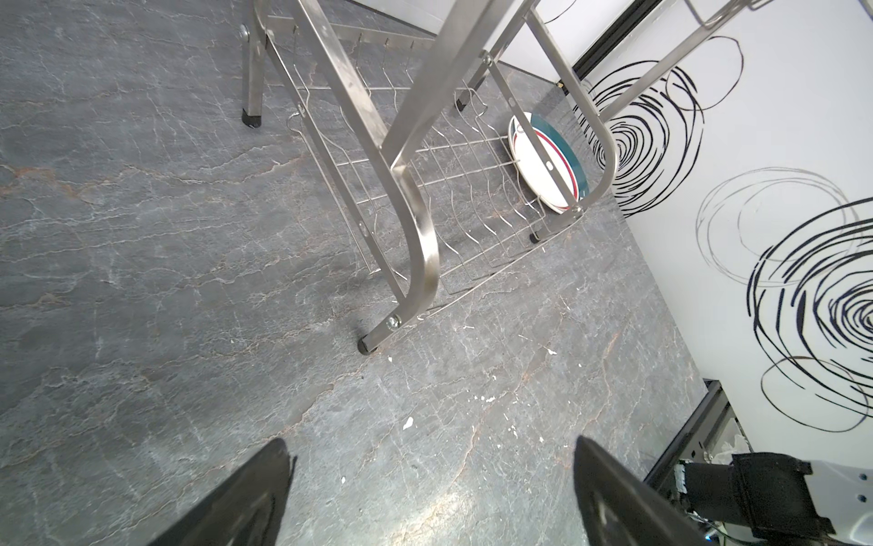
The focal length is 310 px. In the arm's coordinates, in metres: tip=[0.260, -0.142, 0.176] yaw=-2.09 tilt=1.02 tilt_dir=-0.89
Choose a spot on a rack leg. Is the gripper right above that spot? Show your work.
Rack leg: at (253, 32)
Where the gripper would land: (313, 446)
Offset right in the image: about -0.101 m
Offset up in the image: about 0.256 m
Image right, in the arm's axes = (cos(yaw), sin(yaw)) = (cos(-2.09), sin(-2.09)) = (-0.496, -0.868)
Image up, in the arm's axes = (-sin(yaw), cos(yaw)) = (0.868, -0.496)
Move = offset right * image right + offset up * image up = -0.101 * (-0.496, -0.868) + 0.256 * (0.868, -0.496) = (0.272, -0.039) m
New position = tip + move = (0.260, -0.142) + (0.272, -0.039) = (0.532, -0.181) m
Distance to move = sqrt(0.272^2 + (-0.039)^2) = 0.275 m
Lined up (within 0.02 m)? 0.275 >= 0.02, so no
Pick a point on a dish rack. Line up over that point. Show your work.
Dish rack: at (444, 214)
Where the gripper would land: (313, 446)
Offset right in the image: about 0.118 m
Offset up in the image: about 0.238 m
Image right, in the arm's axes = (cos(yaw), sin(yaw)) = (cos(-2.09), sin(-2.09)) = (-0.496, -0.868)
Image up, in the arm's axes = (-sin(yaw), cos(yaw)) = (0.868, -0.496)
Move = offset right * image right + offset up * image up = 0.118 * (-0.496, -0.868) + 0.238 * (0.868, -0.496) = (0.148, -0.220) m
New position = tip + move = (0.260, -0.142) + (0.148, -0.220) = (0.408, -0.362) m
Distance to move = sqrt(0.148^2 + (-0.220)^2) = 0.265 m
Already lined up (within 0.02 m)? 0.265 >= 0.02, so no
